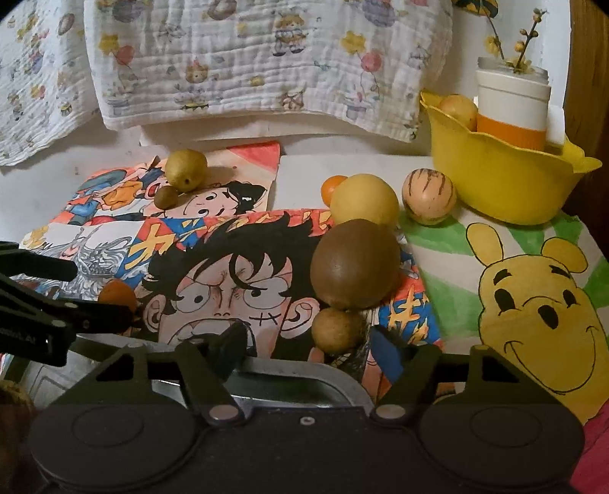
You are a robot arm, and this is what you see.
Operator: Tell me how far into the scene the small brown fruit at (337, 329) sits, measured from the camera. [cm] A rough figure will do. Reply in plain English.
Robot: Roughly 16 centimetres from the viewpoint.
Operator: In this picture, how far from the camera is the large brown kiwi at (354, 264) (cm)? A rough figure will do. Reply in plain English.
Robot: It's about 17 centimetres away.
Operator: Checking: how far is the point at (416, 305) from my camera right now (cm)? A rough figure will do. Reply in plain English.
Robot: That's 17 centimetres.
Operator: How much distance lies between the yellow bowl at (502, 175) and the striped fruit at (428, 198), point to point (cm)? A rough figure will do. Reply in plain English.
Robot: About 8 centimetres.
Operator: At what distance from the camera does the yellow bowl at (502, 175) appear (cm)? A rough figure will do. Reply in plain English.
Robot: Close to 20 centimetres.
Operator: Say whether the striped fruit at (428, 198) is located less than 10 centimetres from the camera that shot this. Return a boolean.
Robot: false
Operator: Does the camera see the yellow round fruit at (364, 201) from a shorter distance than the point at (235, 183)? Return a boolean.
Robot: true
